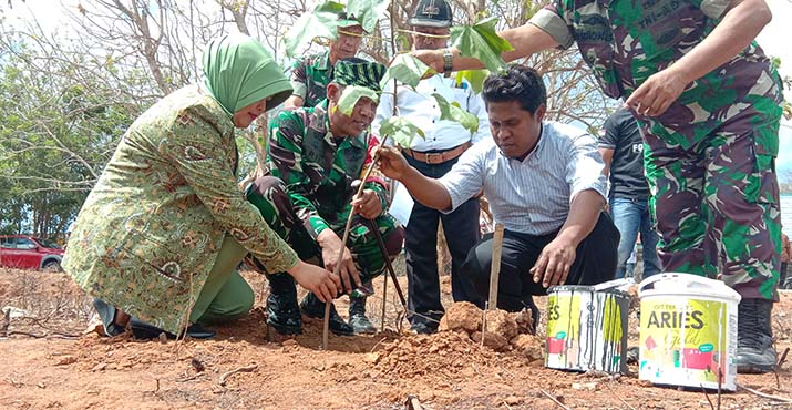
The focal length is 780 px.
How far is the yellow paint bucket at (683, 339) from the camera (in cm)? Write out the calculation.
Edges: (688, 274), (688, 387)
True span ≈ 28.8 cm
Apparent span = 387 − 274 = 113 px
Distance = focal length × true span ÷ apparent span = 780 × 28.8 ÷ 113 = 198.8 cm
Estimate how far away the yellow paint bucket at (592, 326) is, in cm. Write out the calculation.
Edges: (610, 281), (610, 374)
True span ≈ 25.8 cm
Apparent span = 374 − 281 = 93 px
Distance = focal length × true span ÷ apparent span = 780 × 25.8 ÷ 93 = 216.4 cm
